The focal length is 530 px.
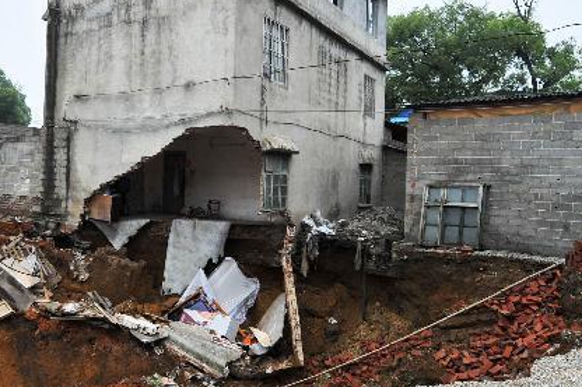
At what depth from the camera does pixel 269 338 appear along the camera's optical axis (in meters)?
8.64

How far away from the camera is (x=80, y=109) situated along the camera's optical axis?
10269 millimetres

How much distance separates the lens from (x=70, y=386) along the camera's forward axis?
6.79m

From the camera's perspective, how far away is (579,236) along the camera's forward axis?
29.0 ft

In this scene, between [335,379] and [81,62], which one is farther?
[81,62]

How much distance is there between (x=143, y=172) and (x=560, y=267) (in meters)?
8.13

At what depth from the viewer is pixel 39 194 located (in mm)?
10283

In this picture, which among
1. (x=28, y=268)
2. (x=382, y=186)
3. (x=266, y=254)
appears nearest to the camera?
(x=28, y=268)

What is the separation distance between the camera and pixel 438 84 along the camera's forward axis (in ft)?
72.5

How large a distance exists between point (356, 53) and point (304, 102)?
319 centimetres

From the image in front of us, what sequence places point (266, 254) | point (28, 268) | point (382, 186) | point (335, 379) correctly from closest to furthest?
point (335, 379)
point (28, 268)
point (266, 254)
point (382, 186)

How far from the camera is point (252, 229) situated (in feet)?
32.2

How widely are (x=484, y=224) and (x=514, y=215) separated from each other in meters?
0.43

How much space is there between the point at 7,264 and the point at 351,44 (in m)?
9.54

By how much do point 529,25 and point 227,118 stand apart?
53.9 ft

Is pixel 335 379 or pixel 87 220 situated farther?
pixel 87 220

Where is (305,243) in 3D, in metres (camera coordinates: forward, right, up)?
(9.55, 0.17, -0.86)

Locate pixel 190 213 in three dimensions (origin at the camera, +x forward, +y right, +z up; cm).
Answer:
(1176, -231, -44)

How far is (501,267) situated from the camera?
8542mm

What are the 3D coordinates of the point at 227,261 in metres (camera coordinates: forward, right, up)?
(9.52, -1.20, -1.22)

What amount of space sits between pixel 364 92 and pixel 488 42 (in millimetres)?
8470

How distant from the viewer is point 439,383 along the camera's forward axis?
576 cm

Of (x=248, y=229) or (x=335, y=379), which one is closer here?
(x=335, y=379)
